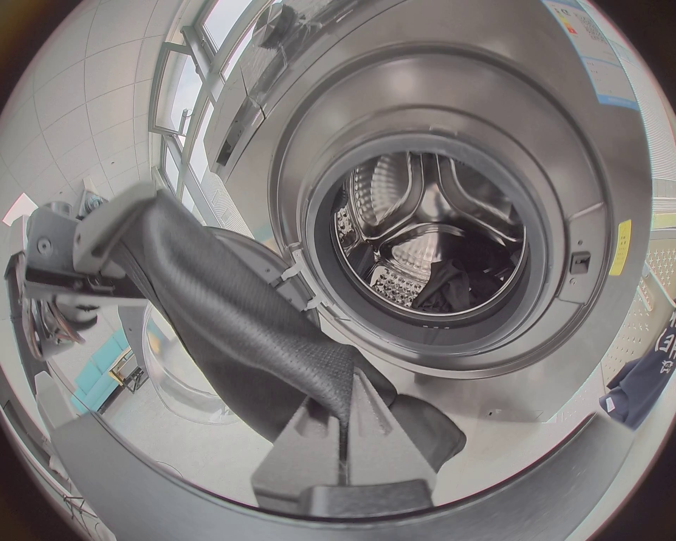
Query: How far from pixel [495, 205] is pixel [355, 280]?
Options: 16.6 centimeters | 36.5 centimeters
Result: 36.5 centimeters
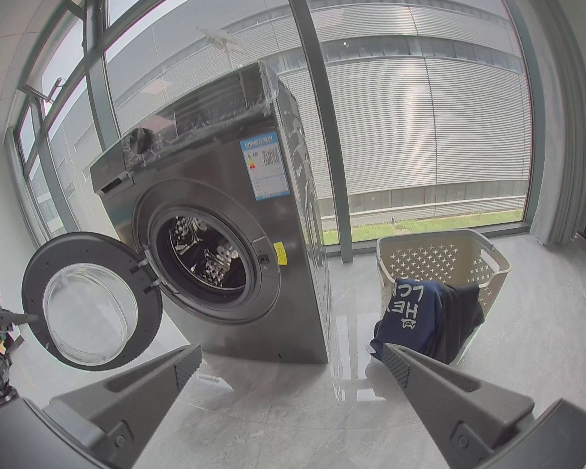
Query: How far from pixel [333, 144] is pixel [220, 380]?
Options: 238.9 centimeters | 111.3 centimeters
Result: 111.3 centimeters
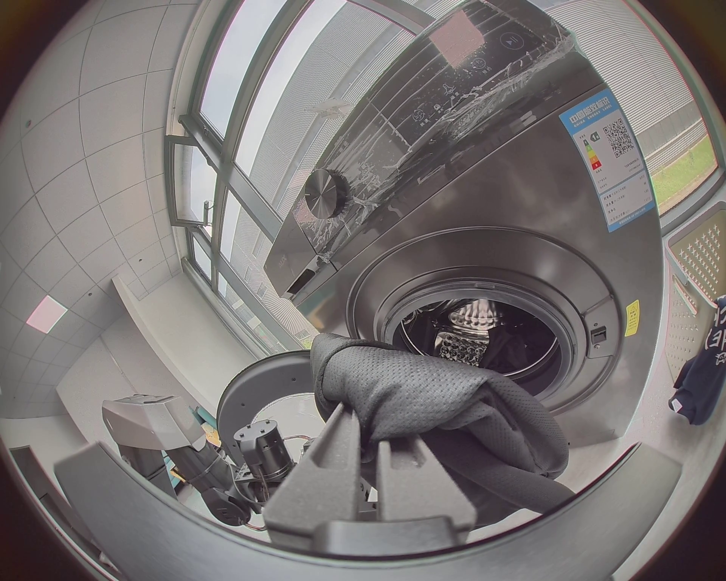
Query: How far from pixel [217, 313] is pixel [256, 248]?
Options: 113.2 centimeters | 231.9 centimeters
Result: 231.9 centimeters
